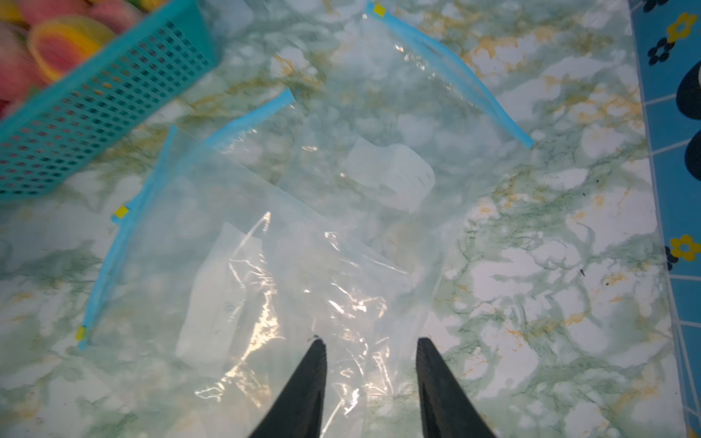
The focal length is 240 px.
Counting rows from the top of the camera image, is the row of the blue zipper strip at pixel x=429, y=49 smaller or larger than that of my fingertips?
Smaller.
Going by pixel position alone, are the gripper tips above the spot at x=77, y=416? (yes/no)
Yes.
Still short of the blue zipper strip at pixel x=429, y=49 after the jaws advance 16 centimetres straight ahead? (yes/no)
Yes.
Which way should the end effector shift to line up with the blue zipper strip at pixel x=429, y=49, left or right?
right
